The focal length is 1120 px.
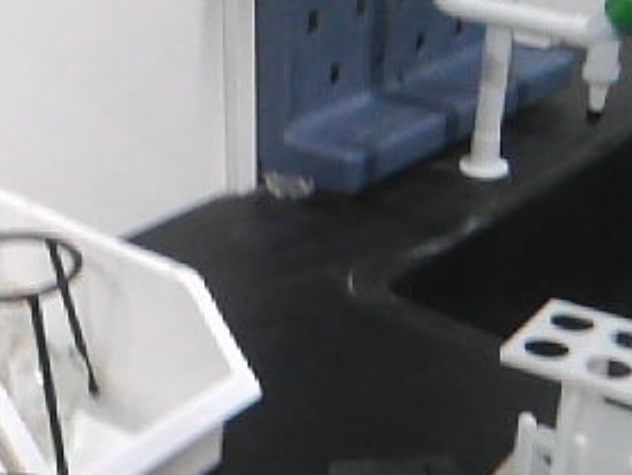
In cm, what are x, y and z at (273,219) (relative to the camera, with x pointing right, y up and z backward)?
(-3.6, 1.5, -97.7)

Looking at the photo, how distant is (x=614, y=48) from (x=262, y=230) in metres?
0.313

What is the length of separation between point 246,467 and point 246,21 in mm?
449

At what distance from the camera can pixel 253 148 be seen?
1.030 metres

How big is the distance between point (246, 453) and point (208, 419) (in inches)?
3.11

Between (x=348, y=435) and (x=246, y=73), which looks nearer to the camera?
(x=348, y=435)

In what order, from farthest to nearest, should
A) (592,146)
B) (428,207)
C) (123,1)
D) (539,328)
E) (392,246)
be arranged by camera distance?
1. (592,146)
2. (428,207)
3. (392,246)
4. (123,1)
5. (539,328)

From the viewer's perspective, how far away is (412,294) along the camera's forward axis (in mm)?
904

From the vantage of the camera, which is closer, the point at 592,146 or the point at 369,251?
the point at 369,251

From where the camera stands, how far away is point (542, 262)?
106.8 cm

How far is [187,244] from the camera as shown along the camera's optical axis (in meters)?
0.934

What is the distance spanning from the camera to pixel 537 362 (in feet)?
1.981

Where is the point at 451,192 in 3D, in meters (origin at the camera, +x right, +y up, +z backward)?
(0.121, 0.040, -1.030)

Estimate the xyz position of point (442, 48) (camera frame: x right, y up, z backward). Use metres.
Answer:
(0.131, 0.197, -1.196)

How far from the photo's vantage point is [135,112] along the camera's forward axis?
3.012 feet

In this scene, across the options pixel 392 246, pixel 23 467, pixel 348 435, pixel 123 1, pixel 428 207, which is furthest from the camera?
pixel 428 207

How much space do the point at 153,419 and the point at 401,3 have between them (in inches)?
22.61

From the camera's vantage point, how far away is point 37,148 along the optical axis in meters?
0.848

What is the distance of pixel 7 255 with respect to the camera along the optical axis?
2.409ft

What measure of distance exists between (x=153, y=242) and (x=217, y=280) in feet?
0.296

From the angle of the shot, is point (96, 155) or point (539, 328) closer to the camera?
point (539, 328)

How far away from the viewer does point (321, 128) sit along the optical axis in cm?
103.3

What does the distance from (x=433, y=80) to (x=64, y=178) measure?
430mm
